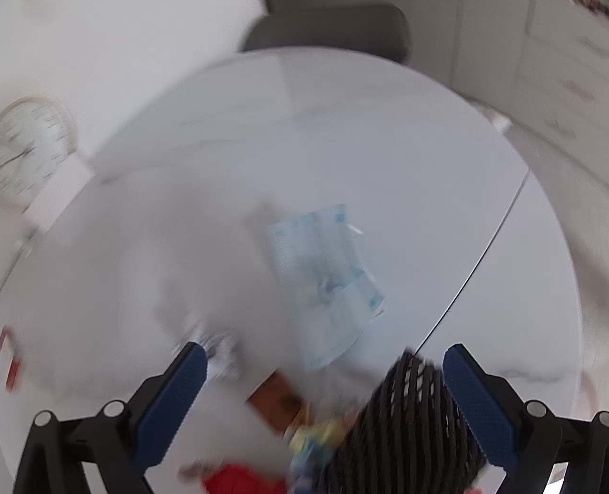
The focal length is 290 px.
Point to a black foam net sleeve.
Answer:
(401, 454)

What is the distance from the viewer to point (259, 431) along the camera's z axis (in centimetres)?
22.3

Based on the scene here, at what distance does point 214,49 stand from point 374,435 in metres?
0.897

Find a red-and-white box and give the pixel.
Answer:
[9, 364]

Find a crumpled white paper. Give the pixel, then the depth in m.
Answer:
(223, 357), 0.264 m

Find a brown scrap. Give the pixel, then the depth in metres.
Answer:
(278, 400), 0.223 metres

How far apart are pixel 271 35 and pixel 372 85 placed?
42.2 centimetres

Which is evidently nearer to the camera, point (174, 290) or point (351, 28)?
point (174, 290)

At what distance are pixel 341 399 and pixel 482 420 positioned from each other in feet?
0.612

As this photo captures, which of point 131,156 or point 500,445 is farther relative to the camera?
point 131,156

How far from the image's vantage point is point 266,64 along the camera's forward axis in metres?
0.566

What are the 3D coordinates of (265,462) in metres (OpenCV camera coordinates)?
(-0.039, 0.190, 0.207)

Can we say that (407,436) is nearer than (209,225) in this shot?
Yes

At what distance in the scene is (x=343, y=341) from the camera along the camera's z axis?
25.2 centimetres

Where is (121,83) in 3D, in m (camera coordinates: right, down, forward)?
(-0.447, -0.404, 0.526)

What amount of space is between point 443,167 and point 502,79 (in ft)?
5.165

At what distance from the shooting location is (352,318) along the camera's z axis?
26.1 cm

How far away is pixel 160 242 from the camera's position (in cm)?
35.6

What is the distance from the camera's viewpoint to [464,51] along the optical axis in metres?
1.257

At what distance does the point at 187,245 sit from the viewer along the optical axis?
34.2 centimetres

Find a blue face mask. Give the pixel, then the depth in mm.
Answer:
(325,283), 283 mm

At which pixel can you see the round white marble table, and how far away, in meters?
(378, 150), 0.361 meters

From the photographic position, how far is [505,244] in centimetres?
26.5
